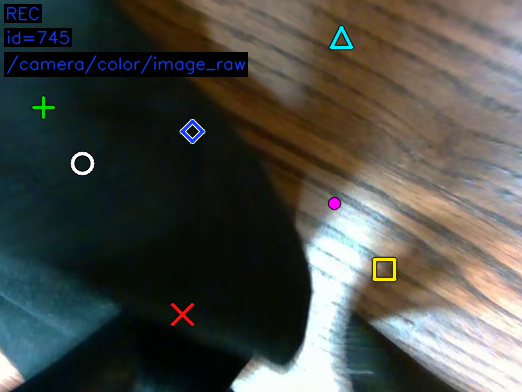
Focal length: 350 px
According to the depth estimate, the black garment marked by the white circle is nine centimetres from the camera.
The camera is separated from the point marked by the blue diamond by eight centimetres.
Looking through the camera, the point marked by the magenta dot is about eight centimetres away.
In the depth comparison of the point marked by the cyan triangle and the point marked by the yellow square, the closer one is the point marked by the cyan triangle.
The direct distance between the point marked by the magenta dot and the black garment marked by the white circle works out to six centimetres.
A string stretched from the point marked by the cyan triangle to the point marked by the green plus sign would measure seven centimetres.
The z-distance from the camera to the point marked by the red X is ten centimetres.
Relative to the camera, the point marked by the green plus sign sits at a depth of eight centimetres.
